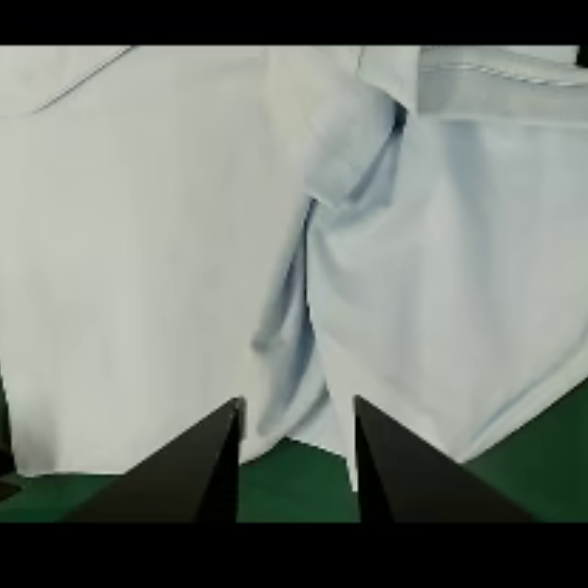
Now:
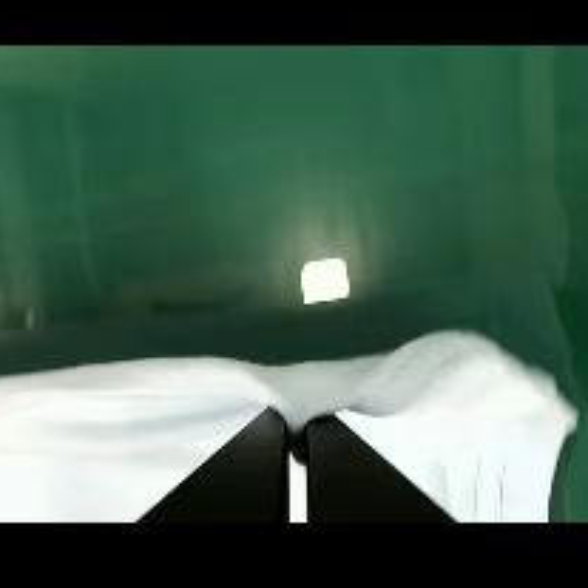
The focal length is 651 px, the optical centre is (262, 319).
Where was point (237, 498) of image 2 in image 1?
on the gripper
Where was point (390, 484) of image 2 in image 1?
on the gripper
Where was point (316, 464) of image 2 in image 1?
on the gripper
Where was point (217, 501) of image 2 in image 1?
on the gripper
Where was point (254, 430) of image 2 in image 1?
on the gripper
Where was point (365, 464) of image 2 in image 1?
on the gripper
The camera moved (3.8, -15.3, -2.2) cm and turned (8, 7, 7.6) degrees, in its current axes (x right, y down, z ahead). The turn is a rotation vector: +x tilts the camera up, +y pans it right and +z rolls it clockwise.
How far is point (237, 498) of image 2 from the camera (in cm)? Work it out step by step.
Same point in image 1: it moves with the camera, so can't triangulate
Estimated depth ≈ 11.1 cm
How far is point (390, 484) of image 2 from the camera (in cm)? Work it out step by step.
Same point in image 1: it moves with the camera, so can't triangulate
Estimated depth ≈ 11.5 cm
